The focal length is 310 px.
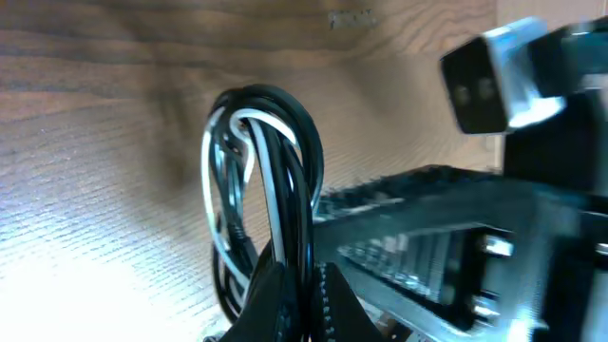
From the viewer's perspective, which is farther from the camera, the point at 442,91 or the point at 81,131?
the point at 442,91

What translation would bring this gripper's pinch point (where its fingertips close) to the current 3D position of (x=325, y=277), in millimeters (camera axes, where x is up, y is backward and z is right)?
(5, 13, 6)

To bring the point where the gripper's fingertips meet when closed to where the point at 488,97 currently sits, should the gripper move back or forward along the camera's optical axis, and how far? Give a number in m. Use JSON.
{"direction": "forward", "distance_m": 0.035}

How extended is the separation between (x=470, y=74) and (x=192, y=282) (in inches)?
8.99

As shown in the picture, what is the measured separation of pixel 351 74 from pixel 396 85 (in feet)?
0.324

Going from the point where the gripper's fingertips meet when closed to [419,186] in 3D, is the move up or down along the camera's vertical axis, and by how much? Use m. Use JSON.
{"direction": "up", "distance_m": 0.026}

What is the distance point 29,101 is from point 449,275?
0.215 m

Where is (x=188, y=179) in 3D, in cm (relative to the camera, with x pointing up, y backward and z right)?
(-0.6, -22.5, -8.6)

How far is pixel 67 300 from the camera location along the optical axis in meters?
0.181

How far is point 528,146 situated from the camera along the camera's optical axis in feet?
0.458

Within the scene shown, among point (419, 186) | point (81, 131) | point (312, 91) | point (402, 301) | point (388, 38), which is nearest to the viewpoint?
point (402, 301)

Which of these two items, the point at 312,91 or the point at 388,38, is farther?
the point at 388,38

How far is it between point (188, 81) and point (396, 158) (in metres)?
0.301

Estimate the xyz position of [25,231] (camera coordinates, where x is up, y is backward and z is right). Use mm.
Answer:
(-32, -165, -151)

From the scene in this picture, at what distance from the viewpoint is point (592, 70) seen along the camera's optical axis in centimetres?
11.0

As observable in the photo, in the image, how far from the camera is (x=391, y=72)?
397mm

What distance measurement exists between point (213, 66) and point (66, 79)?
0.092 m

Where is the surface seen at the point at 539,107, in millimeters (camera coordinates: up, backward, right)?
(25, -118, 90)

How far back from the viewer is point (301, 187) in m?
0.099

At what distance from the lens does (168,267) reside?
0.726ft

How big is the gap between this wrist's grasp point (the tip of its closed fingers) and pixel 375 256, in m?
0.029

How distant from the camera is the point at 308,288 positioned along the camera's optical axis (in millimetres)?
88

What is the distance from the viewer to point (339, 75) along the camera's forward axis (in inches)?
12.92

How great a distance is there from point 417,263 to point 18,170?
20.0 centimetres

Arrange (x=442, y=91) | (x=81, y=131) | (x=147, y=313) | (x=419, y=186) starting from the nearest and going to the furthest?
(x=419, y=186) → (x=81, y=131) → (x=147, y=313) → (x=442, y=91)

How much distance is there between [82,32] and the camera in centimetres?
17.3

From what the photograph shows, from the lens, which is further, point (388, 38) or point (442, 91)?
point (442, 91)
